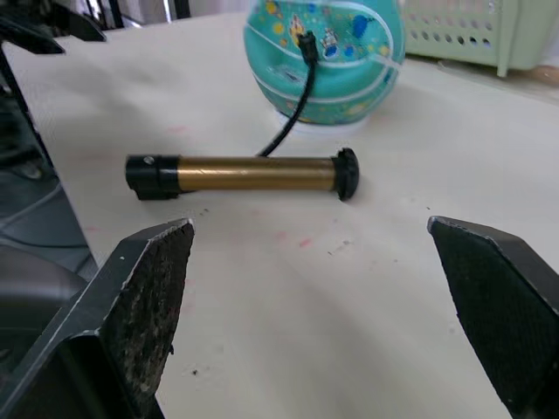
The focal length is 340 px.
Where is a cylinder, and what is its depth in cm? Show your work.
Location: (155, 176)
Opposite edges: (128, 181), (358, 174)
Size in pixels = sqrt((358 - 128)**2 + (181 - 174)**2) = 230 px
Actual size ~ 18.5 cm
Distance = focal length * actual size / size in pixels = 340 * 18.5 / 230 = 27.3 cm
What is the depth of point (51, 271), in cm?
42.5
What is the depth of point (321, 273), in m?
0.24
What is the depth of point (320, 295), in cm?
22.8
